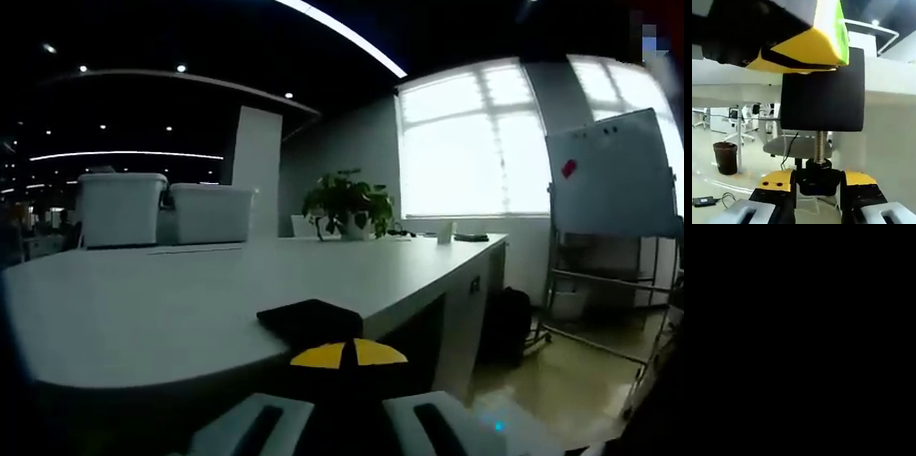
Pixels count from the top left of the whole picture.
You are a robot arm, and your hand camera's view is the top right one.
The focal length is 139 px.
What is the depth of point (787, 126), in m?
0.07
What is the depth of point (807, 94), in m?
0.07
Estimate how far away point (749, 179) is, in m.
1.05
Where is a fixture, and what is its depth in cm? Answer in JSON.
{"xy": [822, 102], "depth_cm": 7.5}
